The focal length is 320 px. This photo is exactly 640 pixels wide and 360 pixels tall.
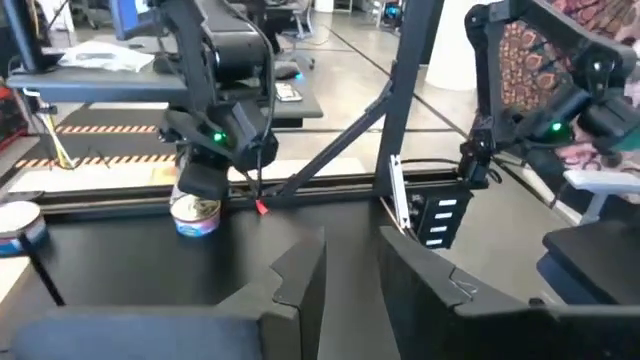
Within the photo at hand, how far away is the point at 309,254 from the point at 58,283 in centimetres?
56.5

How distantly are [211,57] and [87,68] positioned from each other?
0.773m

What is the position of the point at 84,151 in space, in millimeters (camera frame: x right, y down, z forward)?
(-657, -87, 883)

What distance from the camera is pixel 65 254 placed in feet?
1.696

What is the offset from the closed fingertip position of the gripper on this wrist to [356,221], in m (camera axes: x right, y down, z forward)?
(0.057, 0.058, 0.542)

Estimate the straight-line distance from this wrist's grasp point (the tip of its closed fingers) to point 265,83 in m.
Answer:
0.355

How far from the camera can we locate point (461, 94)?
13.183 feet

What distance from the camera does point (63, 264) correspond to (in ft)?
1.649

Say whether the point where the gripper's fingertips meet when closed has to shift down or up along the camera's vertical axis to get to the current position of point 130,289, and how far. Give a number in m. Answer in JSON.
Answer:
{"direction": "down", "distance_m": 0.138}

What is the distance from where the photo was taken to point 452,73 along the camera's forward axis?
3.901 metres

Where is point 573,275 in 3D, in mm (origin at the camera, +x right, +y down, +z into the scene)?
(766, 282, 979)

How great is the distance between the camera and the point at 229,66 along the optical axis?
15.12 inches

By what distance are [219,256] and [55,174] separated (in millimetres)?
456

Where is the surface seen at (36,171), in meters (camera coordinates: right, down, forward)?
(-0.624, -0.025, 0.697)

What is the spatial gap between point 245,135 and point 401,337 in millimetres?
361

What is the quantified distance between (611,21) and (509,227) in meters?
1.333

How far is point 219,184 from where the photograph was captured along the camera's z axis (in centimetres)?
47.4

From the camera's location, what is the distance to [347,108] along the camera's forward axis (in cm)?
302.1

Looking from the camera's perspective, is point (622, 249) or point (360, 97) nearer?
point (622, 249)

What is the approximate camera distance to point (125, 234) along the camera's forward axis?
0.565 meters

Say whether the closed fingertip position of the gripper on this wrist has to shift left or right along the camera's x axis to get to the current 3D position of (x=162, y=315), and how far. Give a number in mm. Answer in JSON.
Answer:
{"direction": "left", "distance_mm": 27}

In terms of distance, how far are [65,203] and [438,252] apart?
2.777 ft

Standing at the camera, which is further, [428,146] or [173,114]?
[428,146]

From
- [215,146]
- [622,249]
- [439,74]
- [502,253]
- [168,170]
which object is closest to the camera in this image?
[215,146]

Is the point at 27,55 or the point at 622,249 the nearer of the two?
the point at 27,55

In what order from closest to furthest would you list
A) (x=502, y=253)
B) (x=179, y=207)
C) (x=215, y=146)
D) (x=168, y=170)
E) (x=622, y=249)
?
(x=215, y=146), (x=179, y=207), (x=168, y=170), (x=622, y=249), (x=502, y=253)

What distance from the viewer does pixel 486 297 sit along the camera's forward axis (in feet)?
0.200
